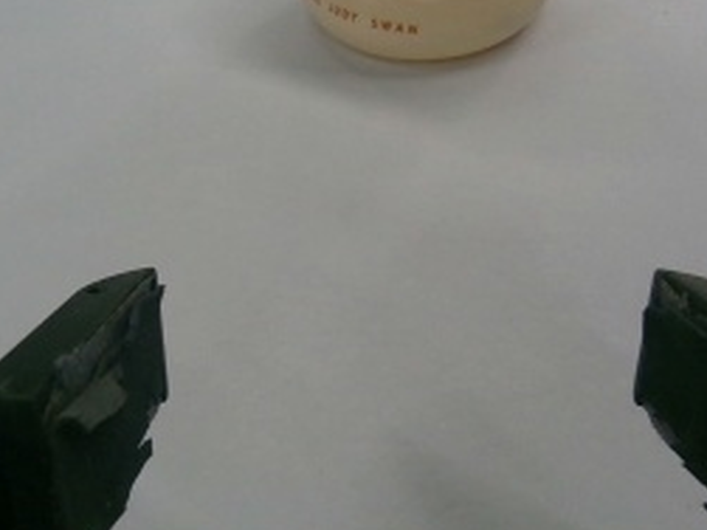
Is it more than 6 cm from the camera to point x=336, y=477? yes
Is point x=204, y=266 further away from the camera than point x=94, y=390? yes
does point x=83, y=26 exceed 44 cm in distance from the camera no
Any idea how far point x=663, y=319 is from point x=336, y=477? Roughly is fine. approximately 9 cm
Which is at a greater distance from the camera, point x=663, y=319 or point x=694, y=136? point x=694, y=136
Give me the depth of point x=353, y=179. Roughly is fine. approximately 21 cm
